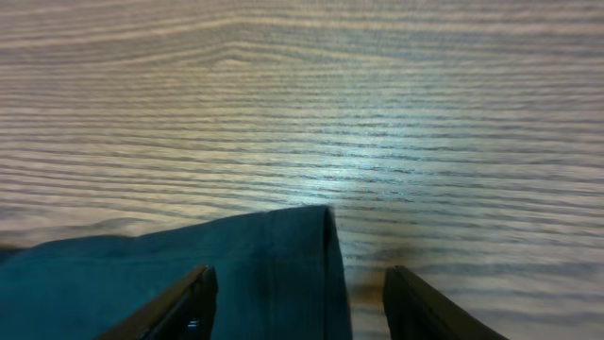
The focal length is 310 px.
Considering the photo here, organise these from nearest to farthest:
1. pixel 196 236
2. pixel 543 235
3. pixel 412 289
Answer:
pixel 412 289, pixel 543 235, pixel 196 236

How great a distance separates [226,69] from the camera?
153 millimetres

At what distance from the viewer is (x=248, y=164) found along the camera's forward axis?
14.1cm

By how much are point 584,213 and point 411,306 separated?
88 mm

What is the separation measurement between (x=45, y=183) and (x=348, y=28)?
0.579 ft

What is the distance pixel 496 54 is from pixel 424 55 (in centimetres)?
2.9

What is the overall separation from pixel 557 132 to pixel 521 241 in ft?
0.147

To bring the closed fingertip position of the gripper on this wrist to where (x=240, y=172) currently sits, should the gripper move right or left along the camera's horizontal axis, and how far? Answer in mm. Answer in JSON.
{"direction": "left", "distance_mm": 27}

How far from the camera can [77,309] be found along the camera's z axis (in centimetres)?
14.3

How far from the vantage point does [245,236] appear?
0.134m

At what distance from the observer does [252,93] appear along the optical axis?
0.147 metres

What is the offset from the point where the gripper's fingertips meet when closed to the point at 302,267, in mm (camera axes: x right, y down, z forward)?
(2, 6, 32)

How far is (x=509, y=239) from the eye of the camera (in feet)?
0.377

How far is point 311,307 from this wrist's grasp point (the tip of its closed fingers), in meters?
0.037

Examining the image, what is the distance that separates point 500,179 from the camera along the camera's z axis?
0.119m

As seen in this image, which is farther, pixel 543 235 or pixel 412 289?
pixel 543 235

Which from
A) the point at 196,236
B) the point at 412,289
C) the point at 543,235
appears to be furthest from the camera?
the point at 196,236

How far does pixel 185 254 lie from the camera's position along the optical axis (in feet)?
0.451

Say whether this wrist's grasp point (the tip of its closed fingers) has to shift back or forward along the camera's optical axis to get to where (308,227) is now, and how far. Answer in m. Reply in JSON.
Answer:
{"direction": "forward", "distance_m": 0.035}

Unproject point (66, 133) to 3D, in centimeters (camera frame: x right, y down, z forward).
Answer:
(-12.7, -1.9, 16.6)

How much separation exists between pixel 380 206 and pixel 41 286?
166mm

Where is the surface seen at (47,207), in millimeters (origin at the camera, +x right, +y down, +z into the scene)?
(-133, 20, 160)

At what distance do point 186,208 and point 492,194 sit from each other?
0.131 meters

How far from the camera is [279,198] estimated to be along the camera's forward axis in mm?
135

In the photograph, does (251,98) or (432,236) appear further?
(251,98)

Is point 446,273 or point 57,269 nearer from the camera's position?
point 446,273

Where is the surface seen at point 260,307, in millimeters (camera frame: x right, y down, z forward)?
(-16, 58, 128)
